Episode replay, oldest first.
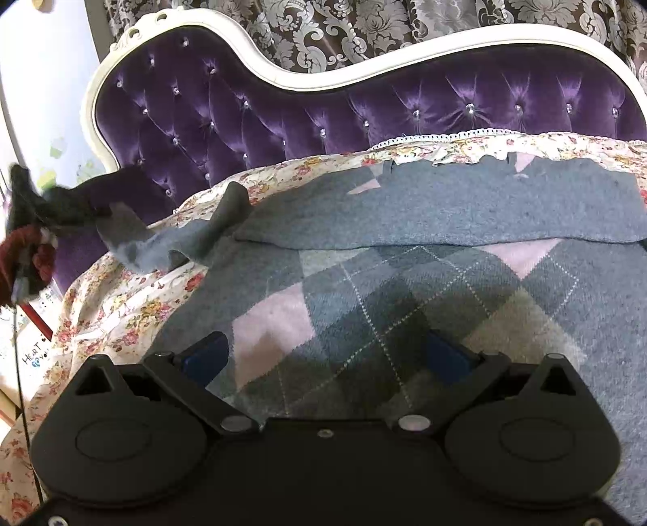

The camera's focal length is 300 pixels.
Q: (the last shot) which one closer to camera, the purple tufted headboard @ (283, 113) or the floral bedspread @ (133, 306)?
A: The floral bedspread
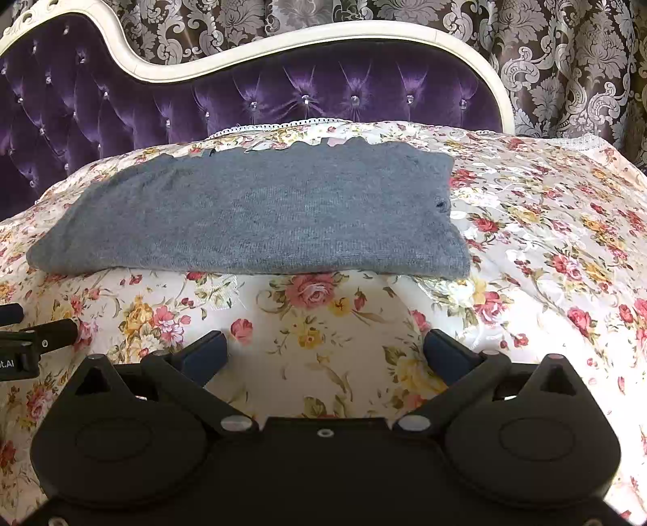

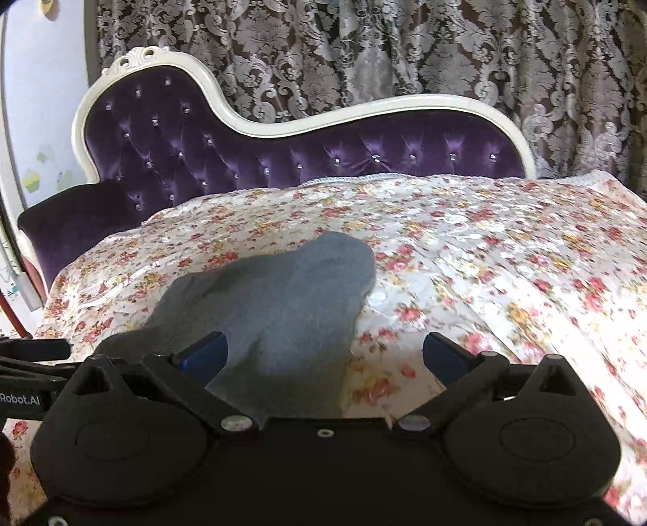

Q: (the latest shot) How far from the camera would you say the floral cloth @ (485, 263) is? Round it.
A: ~12 inches
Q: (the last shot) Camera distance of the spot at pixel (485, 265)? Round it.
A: ~12 inches
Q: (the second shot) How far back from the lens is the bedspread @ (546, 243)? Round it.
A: ~7 inches
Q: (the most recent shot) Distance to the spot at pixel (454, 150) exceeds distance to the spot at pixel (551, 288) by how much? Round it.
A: ~14 inches
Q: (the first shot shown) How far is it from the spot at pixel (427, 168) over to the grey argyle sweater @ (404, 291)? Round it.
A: ~9 inches
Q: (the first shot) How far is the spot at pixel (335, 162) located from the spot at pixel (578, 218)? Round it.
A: ~14 inches
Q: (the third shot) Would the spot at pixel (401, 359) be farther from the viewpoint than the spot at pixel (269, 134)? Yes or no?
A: No
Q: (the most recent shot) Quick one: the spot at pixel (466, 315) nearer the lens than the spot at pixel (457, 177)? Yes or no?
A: Yes
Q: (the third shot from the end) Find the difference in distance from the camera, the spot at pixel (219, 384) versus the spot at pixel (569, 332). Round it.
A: ~2 inches
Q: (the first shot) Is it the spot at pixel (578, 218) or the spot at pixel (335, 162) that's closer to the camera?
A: The spot at pixel (578, 218)
